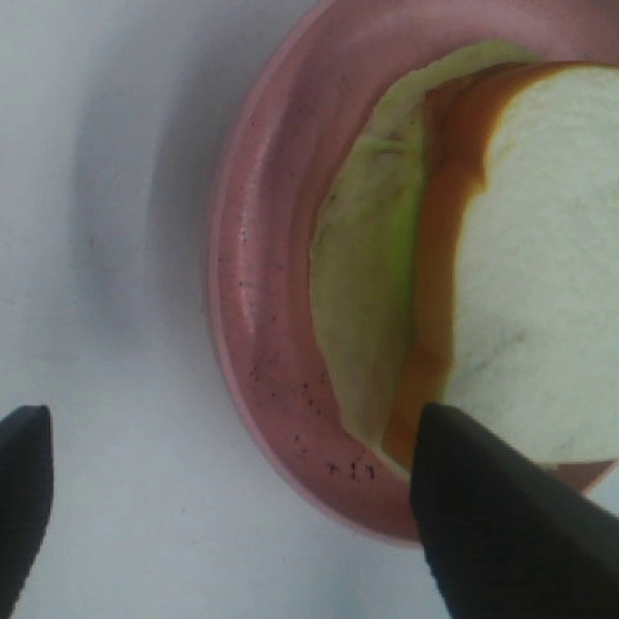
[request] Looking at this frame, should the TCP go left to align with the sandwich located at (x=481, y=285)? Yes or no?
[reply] No.
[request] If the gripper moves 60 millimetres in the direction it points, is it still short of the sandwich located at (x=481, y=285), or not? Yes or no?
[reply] Yes.
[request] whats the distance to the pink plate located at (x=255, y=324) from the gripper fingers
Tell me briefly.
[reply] The distance separating the pink plate located at (x=255, y=324) from the fingertips is 99 millimetres.
